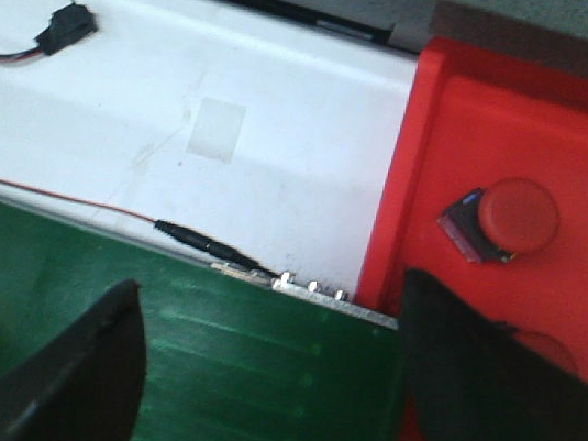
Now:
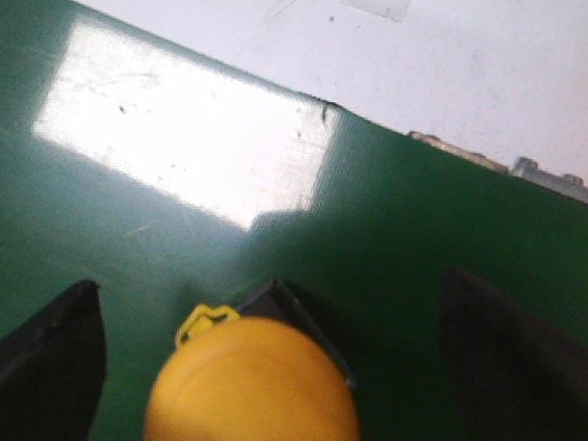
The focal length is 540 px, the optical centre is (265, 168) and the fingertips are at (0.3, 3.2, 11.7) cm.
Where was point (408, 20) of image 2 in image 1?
[234, 161]
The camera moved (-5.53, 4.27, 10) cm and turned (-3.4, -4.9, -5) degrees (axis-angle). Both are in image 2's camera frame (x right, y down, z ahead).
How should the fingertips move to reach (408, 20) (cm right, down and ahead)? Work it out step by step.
In image 1: (234, 161)
Lens distortion: small
Corrected for the turn = (234, 161) rotated by (3.4, 4.9, 5) degrees = (282, 128)
Shift in x = 282 - 408 = -126 px
Pixels from centre = 282 - 265 = 17 px
Depth = (focal length · move right - pixels from centre · move ahead) / shift = (540 · (-5.53) - 17 · 10) / (-126) = (-2986.2 - 170) / (-126) = -3156.2 / (-126) = 25.0 cm
Right of the camera = (x - centre x) · depth / focal length = (408 - 265) · 25.0 / 540 = 6.6 cm
Down from the camera = (y - centre y) · depth / focal length = (20 - 168) · 25.0 / 540 = -6.9 cm
From the fingertips = (right, down, depth) - fingertips = (6.6, -6.9, 25.0) - (0.3, 3.2, 11.7) = (6.3, -10.1, 13.3) cm
Between the fingers? no
